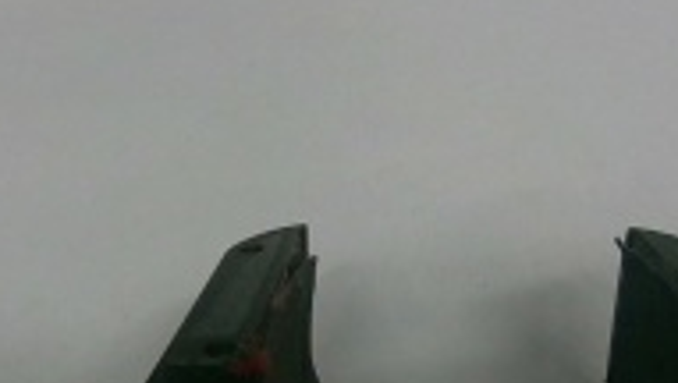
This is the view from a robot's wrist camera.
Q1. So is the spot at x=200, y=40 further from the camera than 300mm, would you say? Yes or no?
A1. No.

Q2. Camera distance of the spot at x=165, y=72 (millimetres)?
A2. Roughly 168mm from the viewpoint.

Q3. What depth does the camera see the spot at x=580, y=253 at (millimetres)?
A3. Somewhere near 145mm.

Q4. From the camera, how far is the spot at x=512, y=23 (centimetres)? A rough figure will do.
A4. Maybe 18cm.

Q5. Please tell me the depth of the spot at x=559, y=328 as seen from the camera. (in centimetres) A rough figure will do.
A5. 14cm, roughly.

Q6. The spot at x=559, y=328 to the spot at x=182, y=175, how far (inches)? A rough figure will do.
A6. I get 3in.

